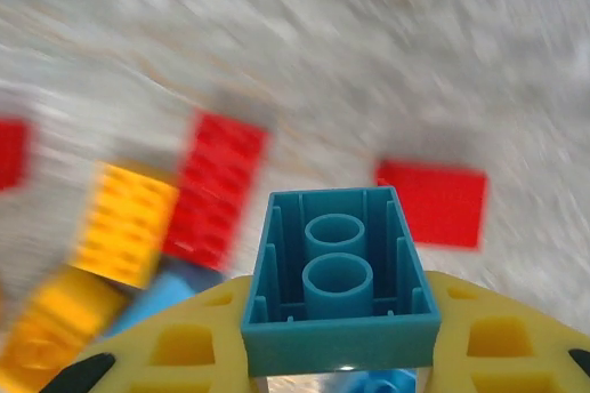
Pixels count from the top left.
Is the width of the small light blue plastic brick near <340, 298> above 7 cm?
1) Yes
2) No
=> 2
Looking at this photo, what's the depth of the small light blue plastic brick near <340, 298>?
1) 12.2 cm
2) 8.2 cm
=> 2
